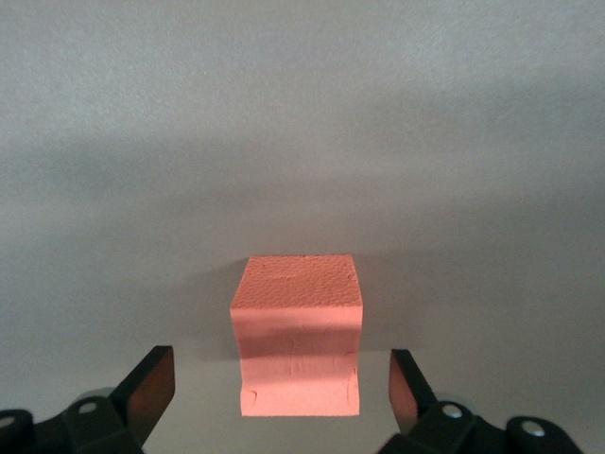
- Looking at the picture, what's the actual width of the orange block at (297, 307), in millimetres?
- About 55 millimetres.
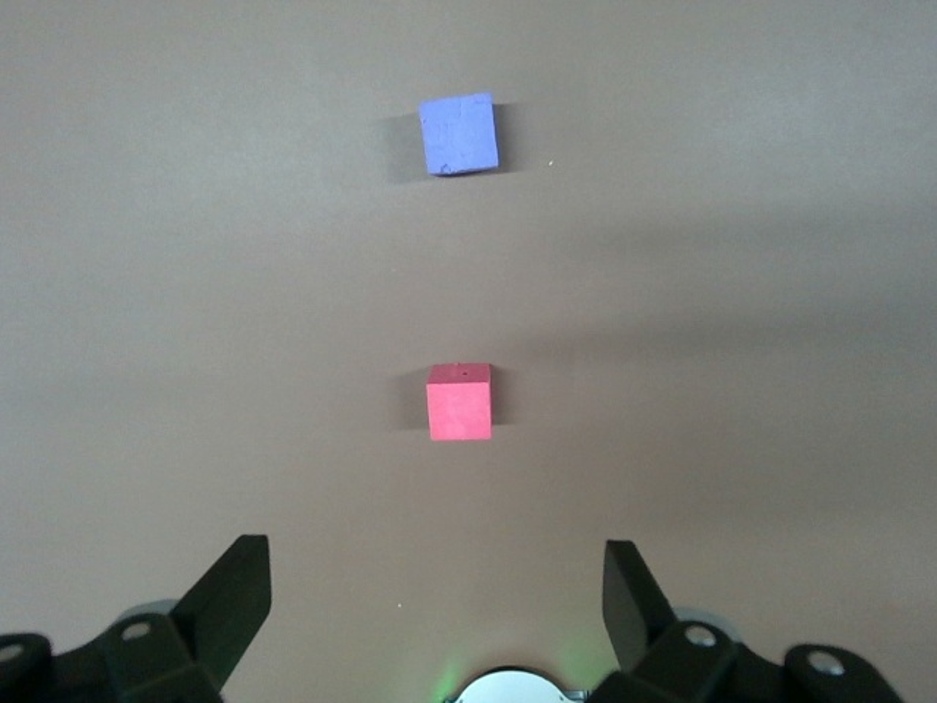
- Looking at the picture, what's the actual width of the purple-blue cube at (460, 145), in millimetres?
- About 60 millimetres.
